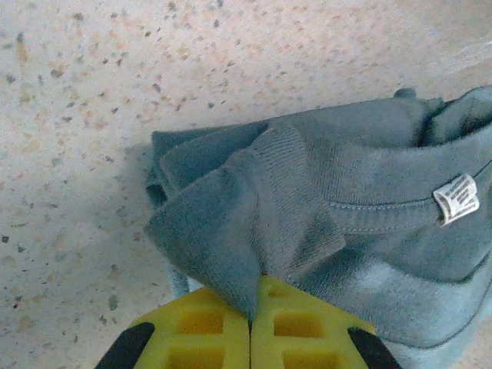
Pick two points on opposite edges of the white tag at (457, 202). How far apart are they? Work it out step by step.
True size ≈ 1.6 cm
Opposite edges: (448, 183), (464, 215)
Size in pixels = √((464 − 448)² + (215 − 183)²) = 36 px
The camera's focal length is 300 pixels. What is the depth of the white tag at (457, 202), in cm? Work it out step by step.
Depth = focal length × true size ÷ size in pixels = 300 × 1.6 ÷ 36 = 13.3 cm
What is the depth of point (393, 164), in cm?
11.8
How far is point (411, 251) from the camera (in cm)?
12.0
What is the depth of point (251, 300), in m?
0.072
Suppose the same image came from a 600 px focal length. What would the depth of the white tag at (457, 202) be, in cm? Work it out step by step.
Depth = focal length × true size ÷ size in pixels = 600 × 1.6 ÷ 36 = 26.7 cm
